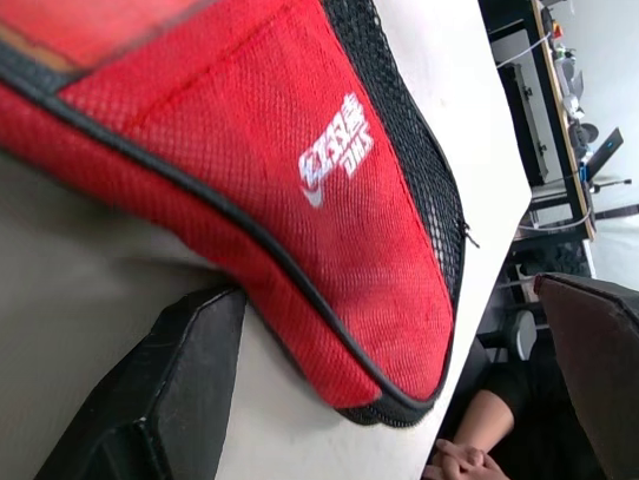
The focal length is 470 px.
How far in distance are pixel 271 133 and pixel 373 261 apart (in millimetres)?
45

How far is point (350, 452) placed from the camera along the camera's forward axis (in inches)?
5.38

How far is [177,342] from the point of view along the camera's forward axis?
0.233ft

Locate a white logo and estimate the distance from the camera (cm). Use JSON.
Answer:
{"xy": [336, 156], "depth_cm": 11.0}

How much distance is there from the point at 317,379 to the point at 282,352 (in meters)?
0.013

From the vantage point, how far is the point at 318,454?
4.83 inches

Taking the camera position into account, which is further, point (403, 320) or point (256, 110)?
point (403, 320)

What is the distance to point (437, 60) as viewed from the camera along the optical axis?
29.6 centimetres

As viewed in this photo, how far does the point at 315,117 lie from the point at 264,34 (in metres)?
0.020

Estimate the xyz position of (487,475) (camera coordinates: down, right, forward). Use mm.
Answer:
(346, 246, 664)

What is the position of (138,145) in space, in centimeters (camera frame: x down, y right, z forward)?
(-1.3, -2.5, 6.6)

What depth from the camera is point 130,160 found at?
0.067 meters

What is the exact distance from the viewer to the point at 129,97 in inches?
2.61

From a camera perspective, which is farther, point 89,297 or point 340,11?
point 340,11

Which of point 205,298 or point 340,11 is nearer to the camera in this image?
point 205,298

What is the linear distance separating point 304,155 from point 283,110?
0.010 meters

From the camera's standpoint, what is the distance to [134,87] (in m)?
0.067

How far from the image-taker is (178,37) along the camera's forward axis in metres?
0.077
